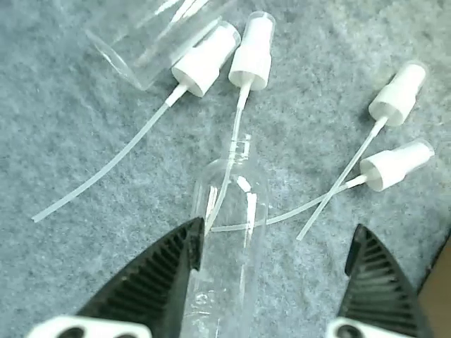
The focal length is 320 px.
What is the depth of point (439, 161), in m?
0.227
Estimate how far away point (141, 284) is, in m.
0.088
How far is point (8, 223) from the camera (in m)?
0.175
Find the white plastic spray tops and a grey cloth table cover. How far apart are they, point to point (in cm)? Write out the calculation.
White plastic spray tops: at (394, 165), depth ≈ 19.7 cm
Grey cloth table cover: at (70, 126), depth ≈ 18.0 cm
Gap in the image plane ≈ 19.3 cm
Depth gap = 19.7 - 18.0 = 1.7 cm
Distance = sqrt(gap in the image plane^2 + depth gap^2) = sqrt(19.3^2 + 1.7^2) = 19.4 cm
